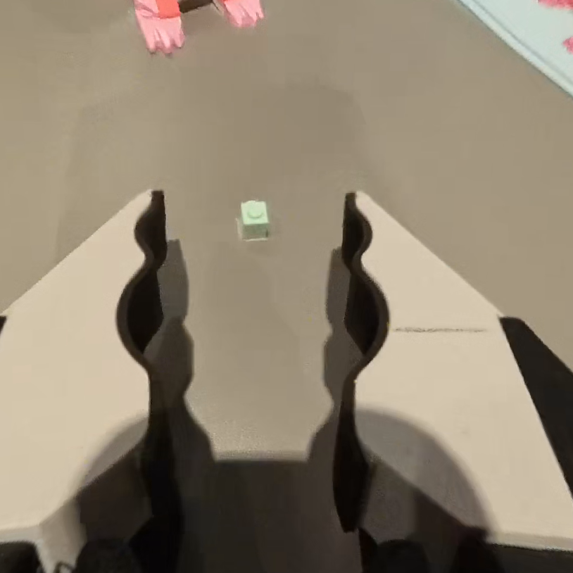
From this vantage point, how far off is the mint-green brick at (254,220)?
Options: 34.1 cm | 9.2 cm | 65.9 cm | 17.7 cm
17.7 cm
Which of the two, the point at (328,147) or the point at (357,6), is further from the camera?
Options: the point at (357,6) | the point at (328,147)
the point at (357,6)
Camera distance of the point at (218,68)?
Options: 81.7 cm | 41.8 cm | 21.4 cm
21.4 cm
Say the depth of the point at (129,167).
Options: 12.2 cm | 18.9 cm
18.9 cm
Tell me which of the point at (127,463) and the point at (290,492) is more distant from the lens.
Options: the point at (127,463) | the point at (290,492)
the point at (290,492)
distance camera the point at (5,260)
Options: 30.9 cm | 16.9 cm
16.9 cm
